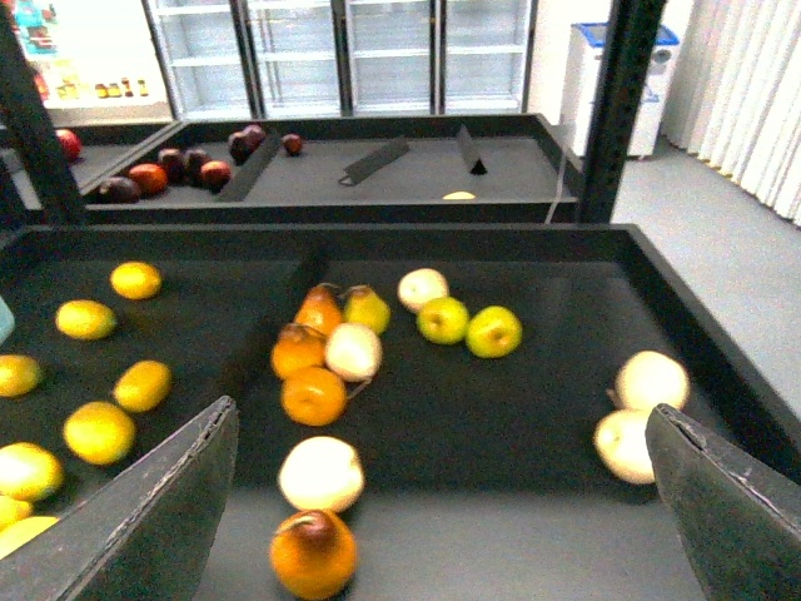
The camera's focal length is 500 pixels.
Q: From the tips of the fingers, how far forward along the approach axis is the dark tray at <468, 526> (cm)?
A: The dark tray at <468, 526>: 24.5 centimeters.
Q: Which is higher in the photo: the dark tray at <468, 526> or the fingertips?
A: In the photo, the fingertips appear higher than the dark tray at <468, 526>.
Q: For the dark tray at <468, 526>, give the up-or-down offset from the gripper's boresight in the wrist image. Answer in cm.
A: Looks like 37.0 centimeters down.
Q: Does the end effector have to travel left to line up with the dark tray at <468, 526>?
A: no
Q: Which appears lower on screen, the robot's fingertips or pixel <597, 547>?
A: In the frame, pixel <597, 547> appears lower than the robot's fingertips.
